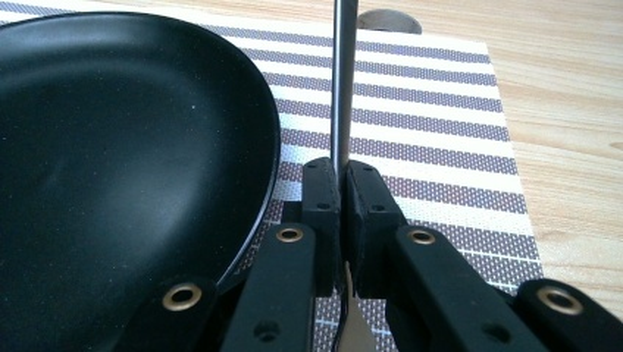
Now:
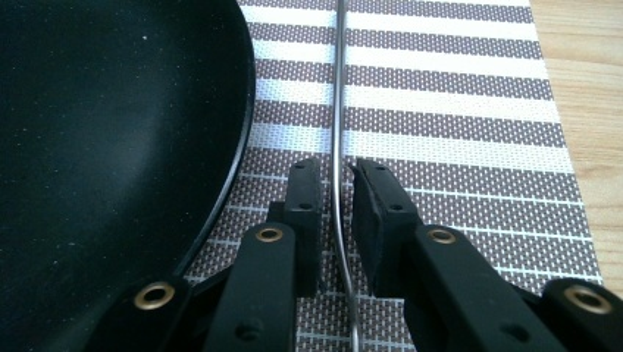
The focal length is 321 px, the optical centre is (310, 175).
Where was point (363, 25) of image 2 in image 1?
[366, 106]
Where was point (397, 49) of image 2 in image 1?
[392, 126]
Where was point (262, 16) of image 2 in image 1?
[285, 94]
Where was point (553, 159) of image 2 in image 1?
[516, 223]
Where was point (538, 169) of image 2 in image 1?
[504, 230]
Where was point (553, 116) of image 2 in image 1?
[518, 188]
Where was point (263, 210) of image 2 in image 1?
hidden
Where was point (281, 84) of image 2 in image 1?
[297, 149]
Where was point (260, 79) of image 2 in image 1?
[283, 145]
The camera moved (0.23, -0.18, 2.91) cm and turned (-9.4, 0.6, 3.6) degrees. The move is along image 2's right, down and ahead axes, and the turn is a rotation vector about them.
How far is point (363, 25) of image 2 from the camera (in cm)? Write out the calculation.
Match in image 1: (366, 106)
Lens distortion: small
Corrected for the turn = (366, 106) rotated by (9.4, -0.6, -3.6) degrees = (359, 45)
Disparity in y = 45 - 25 = 20 px
Pixels from centre = 45 - 175 = -130 px
Depth = (focal length * move down - pixels from centre * move ahead) / disparity = (321 * (-0.18) - (-130) * 2.91) / 20 = (-57.78 - (-378.3)) / 20 = 320.52 / 20 = 16.0 cm
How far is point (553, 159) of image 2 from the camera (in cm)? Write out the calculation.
Match in image 1: (516, 223)
Lens distortion: small
Corrected for the turn = (516, 223) rotated by (9.4, -0.6, -3.6) degrees = (511, 157)
Disparity in x = 511 - 553 = -42 px
Pixels from centre = 511 - 310 = 201 px
Depth = (focal length * move right - pixels from centre * move ahead) / disparity = (321 * 0.23 - 201 * 2.91) / (-42) = (73.83 - 584.91) / (-42) = -511.08 / (-42) = 12.2 cm
